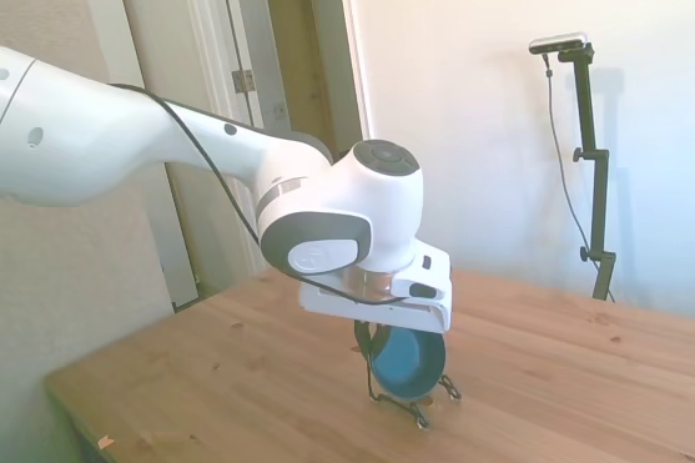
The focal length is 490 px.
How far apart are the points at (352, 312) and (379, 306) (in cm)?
4.0
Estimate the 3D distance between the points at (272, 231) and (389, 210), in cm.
11.5
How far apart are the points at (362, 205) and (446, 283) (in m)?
0.16
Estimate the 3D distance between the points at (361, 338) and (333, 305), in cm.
7.8
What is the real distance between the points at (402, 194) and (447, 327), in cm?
21.9
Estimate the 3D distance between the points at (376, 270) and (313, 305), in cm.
13.7
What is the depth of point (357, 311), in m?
0.62
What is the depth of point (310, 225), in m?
0.47
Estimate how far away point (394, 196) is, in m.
0.48
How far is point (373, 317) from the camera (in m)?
0.63
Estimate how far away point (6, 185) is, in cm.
35.0
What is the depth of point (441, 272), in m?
0.58
